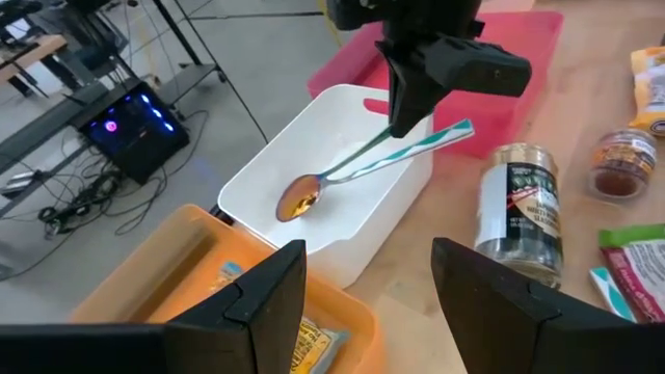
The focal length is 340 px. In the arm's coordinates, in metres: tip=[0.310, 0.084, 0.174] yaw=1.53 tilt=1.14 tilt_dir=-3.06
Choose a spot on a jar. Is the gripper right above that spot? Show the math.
Jar: pixel (521, 212)
Where the gripper would land: below the image
Offset right in the image ≈ 0.093 m
Offset up in the image ≈ 0.092 m
Image right, in the arm's axes = (cos(yaw), sin(yaw)) = (cos(1.53), sin(1.53)) = (0.041, 0.999)
Image up, in the arm's axes = (-sin(yaw), cos(yaw)) = (-0.999, 0.041)
Move = offset right × image right + offset up × image up = 0.093 × (0.041, 0.999) + 0.092 × (-0.999, 0.041) = (-0.088, 0.097) m
Target = tip + move = (0.310, 0.084) + (-0.088, 0.097) = (0.222, 0.181) m
Distance to move = √((-0.088)² + 0.097²) = 0.131 m
Lined up (within 0.02 m)? 0.131 ≥ 0.02, so no
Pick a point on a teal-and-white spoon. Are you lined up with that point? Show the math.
Teal-and-white spoon: pixel (424, 148)
Where the gripper would land: below the image
Offset right in the image ≈ 0.040 m
Offset up in the image ≈ 0.169 m
Image right, in the arm's axes = (cos(yaw), sin(yaw)) = (cos(1.53), sin(1.53)) = (0.041, 0.999)
Image up, in the arm's axes = (-sin(yaw), cos(yaw)) = (-0.999, 0.041)
Move = offset right × image right + offset up × image up = 0.040 × (0.041, 0.999) + 0.169 × (-0.999, 0.041) = (-0.167, 0.047) m
Target = tip + move = (0.310, 0.084) + (-0.167, 0.047) = (0.143, 0.131) m
Distance to move = √((-0.167)² + 0.047²) = 0.173 m
Lined up (within 0.02 m)? 0.173 ≥ 0.02, so no
